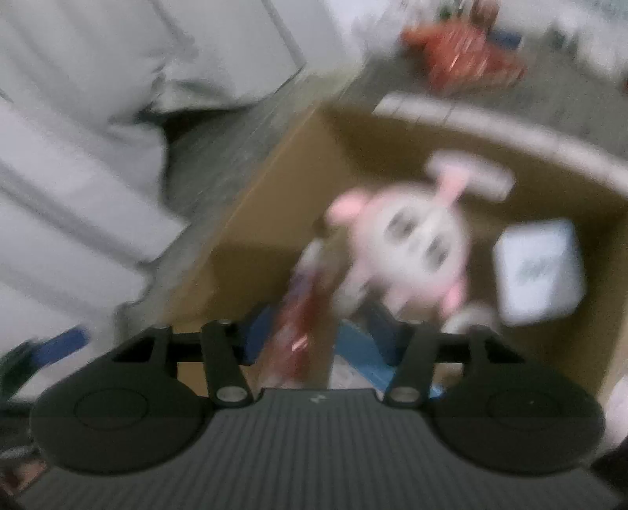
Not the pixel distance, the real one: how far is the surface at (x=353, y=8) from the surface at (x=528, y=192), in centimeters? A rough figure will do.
122 cm
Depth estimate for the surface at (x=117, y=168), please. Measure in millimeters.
1050 mm
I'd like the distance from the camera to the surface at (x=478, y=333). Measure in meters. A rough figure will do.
0.08 m
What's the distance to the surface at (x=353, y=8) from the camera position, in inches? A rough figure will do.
37 in
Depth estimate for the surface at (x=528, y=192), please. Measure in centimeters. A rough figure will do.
17 cm
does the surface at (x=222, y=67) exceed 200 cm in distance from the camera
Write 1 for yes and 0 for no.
0
